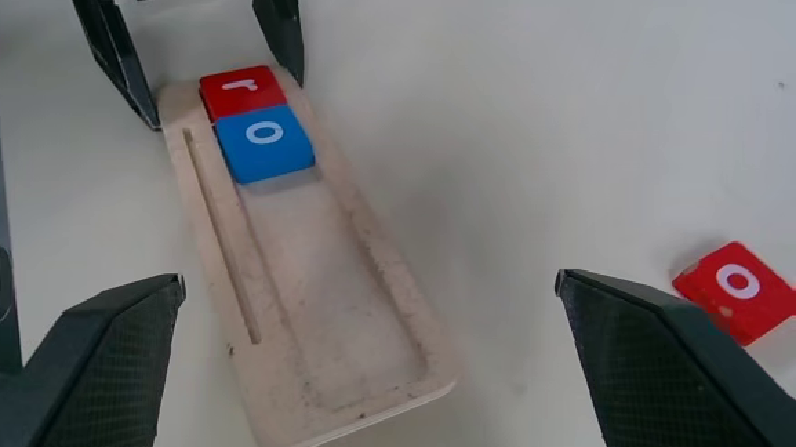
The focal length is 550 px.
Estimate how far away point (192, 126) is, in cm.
23.6
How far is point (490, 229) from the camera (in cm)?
21.0
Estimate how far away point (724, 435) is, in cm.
6.0
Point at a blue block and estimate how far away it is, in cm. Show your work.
Pixel: (264, 142)
Edges: (224, 154), (304, 132)
Apparent size = sqrt((304 - 224)^2 + (154 - 132)^2) = 83 px
Actual size ≈ 3.4 cm
Distance from the camera = focal length * actual size / apparent size = 550 * 3.4 / 83 = 22.5 cm
